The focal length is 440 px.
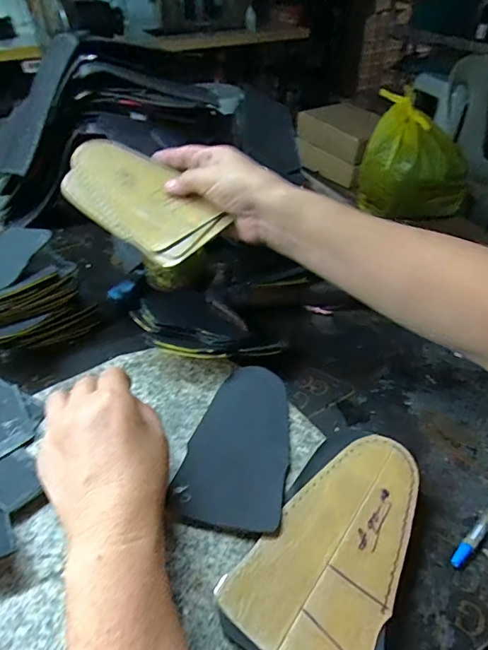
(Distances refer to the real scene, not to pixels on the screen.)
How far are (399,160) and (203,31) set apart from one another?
1808 mm

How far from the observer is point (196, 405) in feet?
1.258

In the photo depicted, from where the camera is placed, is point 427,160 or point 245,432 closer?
point 245,432

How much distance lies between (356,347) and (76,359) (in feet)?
0.971

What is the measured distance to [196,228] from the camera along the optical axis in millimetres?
370

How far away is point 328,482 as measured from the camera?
0.323 metres

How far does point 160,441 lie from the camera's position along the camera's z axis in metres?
0.291

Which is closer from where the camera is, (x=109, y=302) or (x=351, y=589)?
(x=351, y=589)

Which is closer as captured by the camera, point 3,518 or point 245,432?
point 3,518

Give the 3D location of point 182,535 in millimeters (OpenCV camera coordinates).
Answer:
(-42, 145, 301)

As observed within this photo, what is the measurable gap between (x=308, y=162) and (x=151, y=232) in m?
1.150

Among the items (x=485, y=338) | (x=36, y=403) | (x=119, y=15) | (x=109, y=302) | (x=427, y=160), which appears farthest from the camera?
(x=119, y=15)

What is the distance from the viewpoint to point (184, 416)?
0.375 meters

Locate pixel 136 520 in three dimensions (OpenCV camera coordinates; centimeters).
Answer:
(-5.9, 10.8, 24.1)

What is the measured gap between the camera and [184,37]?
234.8 cm

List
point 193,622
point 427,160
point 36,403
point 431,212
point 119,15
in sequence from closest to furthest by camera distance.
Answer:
point 193,622
point 36,403
point 427,160
point 431,212
point 119,15

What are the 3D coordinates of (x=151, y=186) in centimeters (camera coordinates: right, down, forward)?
(-8.6, -12.9, 40.8)

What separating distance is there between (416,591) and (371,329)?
254mm

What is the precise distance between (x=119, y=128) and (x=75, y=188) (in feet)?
0.748

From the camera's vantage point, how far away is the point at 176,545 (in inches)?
11.67

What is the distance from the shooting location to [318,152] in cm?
133.2

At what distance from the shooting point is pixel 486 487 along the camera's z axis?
344mm

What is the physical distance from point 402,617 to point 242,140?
0.633 meters
